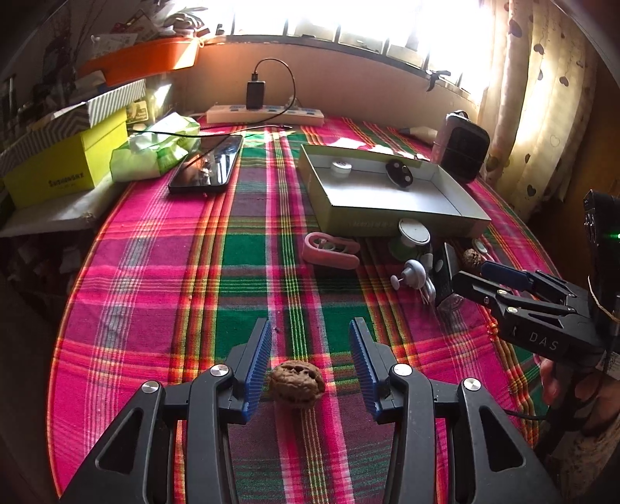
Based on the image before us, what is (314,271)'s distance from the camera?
196mm

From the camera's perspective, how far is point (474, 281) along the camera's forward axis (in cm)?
14.9

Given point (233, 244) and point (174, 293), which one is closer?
point (174, 293)

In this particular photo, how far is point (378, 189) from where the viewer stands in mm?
303

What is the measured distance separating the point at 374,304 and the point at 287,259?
8.1 cm

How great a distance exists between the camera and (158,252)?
182mm

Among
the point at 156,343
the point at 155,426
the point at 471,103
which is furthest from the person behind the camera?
the point at 471,103

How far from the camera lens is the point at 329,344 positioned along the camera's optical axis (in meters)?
0.16

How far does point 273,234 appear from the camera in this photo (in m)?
0.22

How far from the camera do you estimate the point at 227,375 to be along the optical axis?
0.241 ft

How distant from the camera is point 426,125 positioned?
0.60 meters

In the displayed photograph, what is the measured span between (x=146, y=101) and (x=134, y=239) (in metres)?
0.39

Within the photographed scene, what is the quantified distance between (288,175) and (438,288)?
22.3 centimetres

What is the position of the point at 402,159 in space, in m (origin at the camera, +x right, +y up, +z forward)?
(0.143, 0.161, 0.327)

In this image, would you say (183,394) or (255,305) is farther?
(255,305)

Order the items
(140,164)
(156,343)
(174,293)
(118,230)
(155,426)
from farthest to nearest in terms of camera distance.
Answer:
(140,164)
(118,230)
(174,293)
(156,343)
(155,426)

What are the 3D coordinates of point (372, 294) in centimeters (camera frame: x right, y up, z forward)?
(5.2, -2.5, 19.1)

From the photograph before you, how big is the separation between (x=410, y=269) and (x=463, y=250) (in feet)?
0.42

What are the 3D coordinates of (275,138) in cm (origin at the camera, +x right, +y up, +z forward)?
(-6.0, 22.1, 37.8)

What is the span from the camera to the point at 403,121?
0.60 metres

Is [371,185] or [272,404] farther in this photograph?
[371,185]

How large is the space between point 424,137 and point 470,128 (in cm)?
23.9

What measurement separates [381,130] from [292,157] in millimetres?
372
